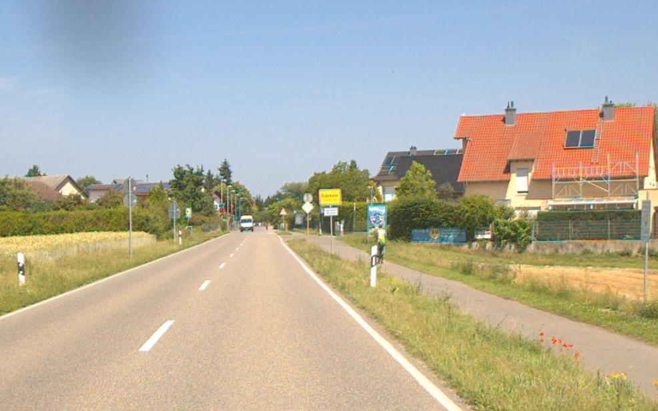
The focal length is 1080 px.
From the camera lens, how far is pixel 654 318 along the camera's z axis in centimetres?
2102

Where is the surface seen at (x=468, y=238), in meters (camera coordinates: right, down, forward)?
(9.67, 2.20, 75.36)

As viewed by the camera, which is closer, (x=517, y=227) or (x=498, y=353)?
(x=498, y=353)

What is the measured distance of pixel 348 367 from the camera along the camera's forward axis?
11431mm

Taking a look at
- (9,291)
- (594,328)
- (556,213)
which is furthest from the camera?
(556,213)

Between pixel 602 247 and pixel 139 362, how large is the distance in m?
63.8

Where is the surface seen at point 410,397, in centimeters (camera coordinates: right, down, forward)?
(71, 160, 940)

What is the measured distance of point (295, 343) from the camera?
13.6 m

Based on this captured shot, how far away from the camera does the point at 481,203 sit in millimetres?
74683

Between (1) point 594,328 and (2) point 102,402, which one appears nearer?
(2) point 102,402

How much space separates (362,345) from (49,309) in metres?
8.55

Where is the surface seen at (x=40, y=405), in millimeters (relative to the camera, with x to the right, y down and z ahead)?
(-2456, 1620, 9059)

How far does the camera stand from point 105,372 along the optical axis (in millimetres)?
10870

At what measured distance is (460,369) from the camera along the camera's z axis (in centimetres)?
1041

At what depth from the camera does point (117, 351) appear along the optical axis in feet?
41.6

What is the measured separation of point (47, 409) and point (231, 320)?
25.9 ft

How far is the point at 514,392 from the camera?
9.03m

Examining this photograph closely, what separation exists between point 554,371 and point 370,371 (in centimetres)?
183

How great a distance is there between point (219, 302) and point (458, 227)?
5637cm

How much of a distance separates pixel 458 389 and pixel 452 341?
304 cm

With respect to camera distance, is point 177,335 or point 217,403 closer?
point 217,403

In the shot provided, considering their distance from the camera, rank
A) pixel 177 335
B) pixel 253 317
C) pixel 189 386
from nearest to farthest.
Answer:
pixel 189 386, pixel 177 335, pixel 253 317

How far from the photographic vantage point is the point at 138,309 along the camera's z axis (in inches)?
746
